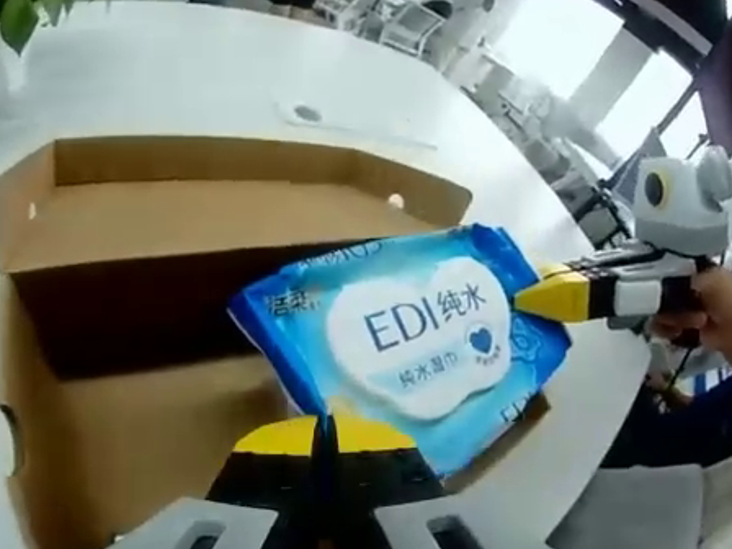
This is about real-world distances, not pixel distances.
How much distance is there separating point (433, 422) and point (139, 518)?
6.70 inches

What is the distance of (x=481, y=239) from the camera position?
0.207m

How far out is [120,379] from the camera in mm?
166

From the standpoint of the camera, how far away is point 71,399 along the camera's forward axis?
0.461 feet

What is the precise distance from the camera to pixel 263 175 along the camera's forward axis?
1.010 ft

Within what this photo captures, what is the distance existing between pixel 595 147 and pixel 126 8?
479.6 centimetres

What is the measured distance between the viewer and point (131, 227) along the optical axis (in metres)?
0.155

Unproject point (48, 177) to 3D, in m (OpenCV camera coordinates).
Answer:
(-0.231, -0.071, 0.165)

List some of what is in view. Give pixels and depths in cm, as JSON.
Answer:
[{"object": "open cardboard shoe box", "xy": [118, 365], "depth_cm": 17.0}, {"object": "blue wipes pack", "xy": [399, 339], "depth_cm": 15.2}]

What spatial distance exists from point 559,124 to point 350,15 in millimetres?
3093

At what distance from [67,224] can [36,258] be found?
45mm

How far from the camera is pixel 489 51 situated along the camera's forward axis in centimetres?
373.7

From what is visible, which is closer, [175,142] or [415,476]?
[415,476]

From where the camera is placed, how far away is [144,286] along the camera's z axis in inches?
5.79

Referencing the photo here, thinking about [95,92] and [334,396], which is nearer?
[334,396]

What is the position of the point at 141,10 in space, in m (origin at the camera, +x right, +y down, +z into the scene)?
(-0.485, -0.598, 0.478)

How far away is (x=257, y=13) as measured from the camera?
69.7 cm

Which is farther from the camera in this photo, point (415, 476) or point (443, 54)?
point (443, 54)
